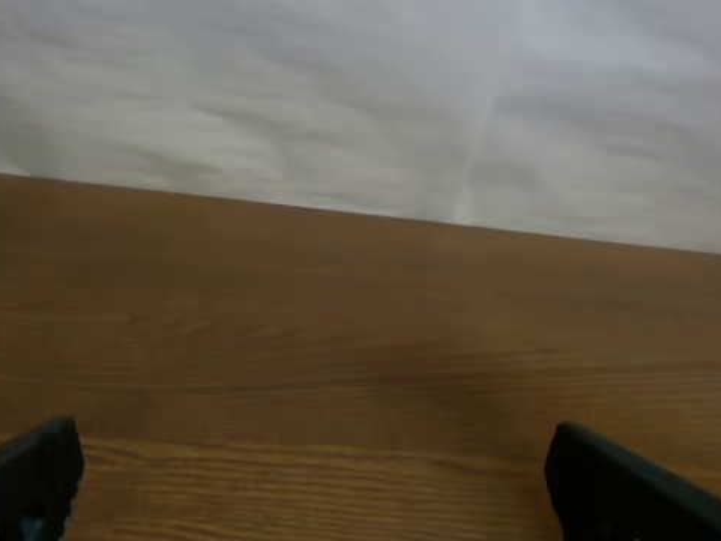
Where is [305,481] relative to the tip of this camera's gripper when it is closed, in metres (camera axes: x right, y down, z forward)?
(-0.022, 0.088, 0.187)

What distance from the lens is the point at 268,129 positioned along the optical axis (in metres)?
0.579

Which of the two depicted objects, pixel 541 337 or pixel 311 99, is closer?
pixel 541 337

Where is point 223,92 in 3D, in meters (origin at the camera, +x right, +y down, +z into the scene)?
(-0.159, -0.206, 0.550)

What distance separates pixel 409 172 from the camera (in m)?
0.634

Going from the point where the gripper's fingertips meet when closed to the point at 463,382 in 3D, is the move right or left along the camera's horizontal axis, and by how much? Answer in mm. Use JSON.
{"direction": "right", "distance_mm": 90}

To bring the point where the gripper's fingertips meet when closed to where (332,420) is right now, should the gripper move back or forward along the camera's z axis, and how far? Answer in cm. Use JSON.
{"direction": "forward", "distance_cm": 23.5}

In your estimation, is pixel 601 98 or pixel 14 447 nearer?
pixel 14 447

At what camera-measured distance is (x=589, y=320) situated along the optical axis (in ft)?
1.707

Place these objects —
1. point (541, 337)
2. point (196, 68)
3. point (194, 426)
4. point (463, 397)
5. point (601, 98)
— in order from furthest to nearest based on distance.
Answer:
point (601, 98)
point (196, 68)
point (541, 337)
point (463, 397)
point (194, 426)

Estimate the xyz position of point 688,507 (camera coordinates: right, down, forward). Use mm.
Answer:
(42, 30, 67)

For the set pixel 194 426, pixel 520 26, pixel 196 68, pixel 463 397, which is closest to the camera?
pixel 194 426

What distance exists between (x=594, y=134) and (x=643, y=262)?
0.186 m

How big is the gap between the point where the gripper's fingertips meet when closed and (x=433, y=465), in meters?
0.244

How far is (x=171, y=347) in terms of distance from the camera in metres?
0.354

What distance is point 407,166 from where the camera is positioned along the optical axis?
0.630 metres

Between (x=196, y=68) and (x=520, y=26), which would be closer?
(x=196, y=68)

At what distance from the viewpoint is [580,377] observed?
432 mm

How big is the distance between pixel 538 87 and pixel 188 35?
410mm

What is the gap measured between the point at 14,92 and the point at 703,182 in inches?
34.51

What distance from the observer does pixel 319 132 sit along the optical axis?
1.940ft

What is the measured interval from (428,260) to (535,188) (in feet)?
0.682

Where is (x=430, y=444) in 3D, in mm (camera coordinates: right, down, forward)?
(46, 116, 331)

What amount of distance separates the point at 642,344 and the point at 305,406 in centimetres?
35.3

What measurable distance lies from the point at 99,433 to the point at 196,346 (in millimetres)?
99

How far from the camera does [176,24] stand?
506 mm

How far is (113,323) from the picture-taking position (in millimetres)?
363
